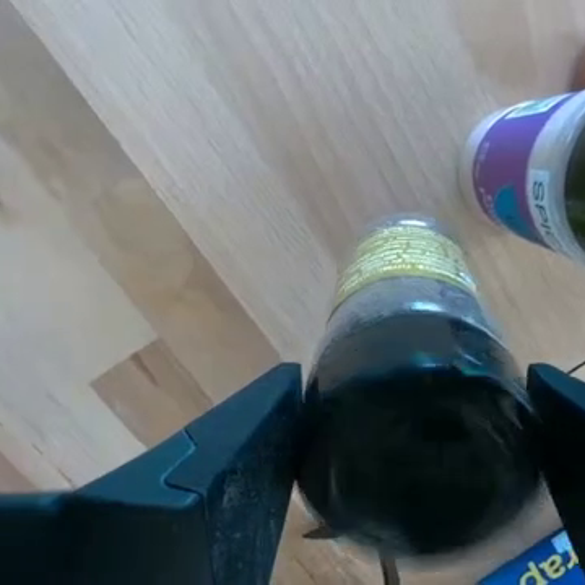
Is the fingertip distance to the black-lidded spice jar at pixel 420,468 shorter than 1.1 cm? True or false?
False
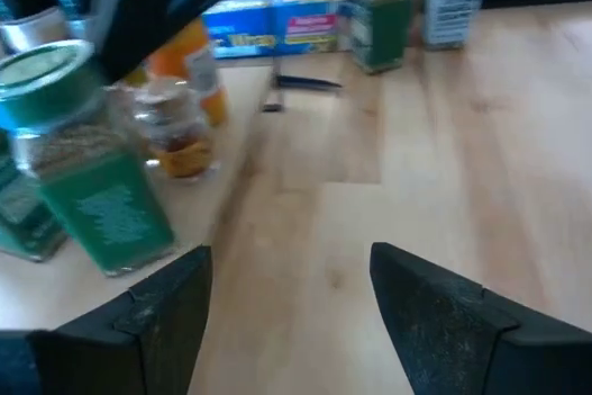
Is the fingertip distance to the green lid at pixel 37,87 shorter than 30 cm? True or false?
True
